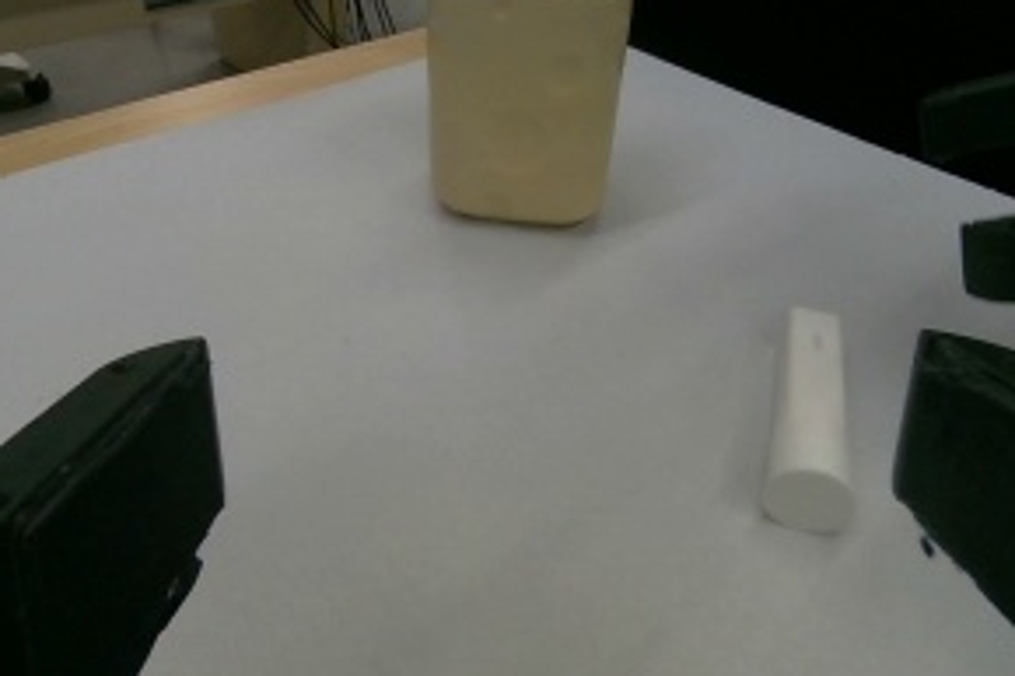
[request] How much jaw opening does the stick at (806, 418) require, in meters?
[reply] approximately 0.022 m
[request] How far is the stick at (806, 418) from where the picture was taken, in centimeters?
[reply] approximately 24.1 cm
